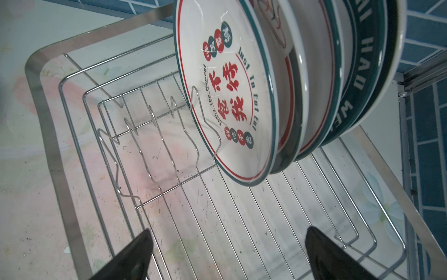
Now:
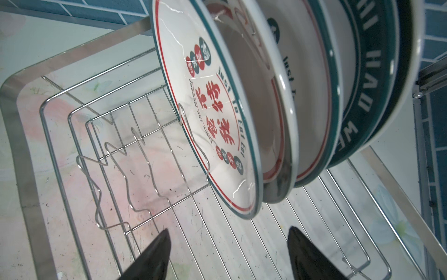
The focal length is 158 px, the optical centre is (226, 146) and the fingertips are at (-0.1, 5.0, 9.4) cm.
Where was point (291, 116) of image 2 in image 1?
[305, 90]
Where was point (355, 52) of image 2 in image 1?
[352, 40]
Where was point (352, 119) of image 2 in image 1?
[348, 99]
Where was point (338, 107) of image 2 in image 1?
[339, 83]
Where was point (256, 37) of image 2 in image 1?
[276, 20]
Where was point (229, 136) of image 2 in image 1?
[242, 112]
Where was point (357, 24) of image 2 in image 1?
[354, 16]
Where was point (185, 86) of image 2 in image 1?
[198, 72]
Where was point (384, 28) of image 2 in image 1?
[376, 20]
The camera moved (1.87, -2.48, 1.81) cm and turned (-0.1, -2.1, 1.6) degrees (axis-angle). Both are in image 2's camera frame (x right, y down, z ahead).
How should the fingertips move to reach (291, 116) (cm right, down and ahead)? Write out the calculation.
Same point in image 1: (305, 90)
Lens distortion: small, but non-square pixels can throw off triangulation
Estimated depth ~ 7.7 cm
Right of the camera = (x - centre x) * depth / focal length = (291 - 226) * 7.7 / 158 = 3.2 cm
Down from the camera = (y - centre y) * depth / focal length = (116 - 146) * 7.7 / 158 = -1.5 cm
Offset = (right, down, depth) - fingertips = (3.2, -1.5, 7.7) - (-0.1, 5.0, 9.4) = (3.3, -6.5, -1.7) cm
Between the fingers? no
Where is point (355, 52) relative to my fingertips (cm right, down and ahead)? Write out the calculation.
Same point in image 1: (352, 40)
Lens distortion: small, but non-square pixels can throw off triangulation
Estimated depth ~ 10.2 cm
Right of the camera ~ 8.3 cm
Down from the camera ~ -5.7 cm
Offset = (right, down, depth) - fingertips = (8.3, -5.7, 10.2) - (-0.1, 5.0, 9.4) = (8.4, -10.7, 0.8) cm
Between the fingers? no
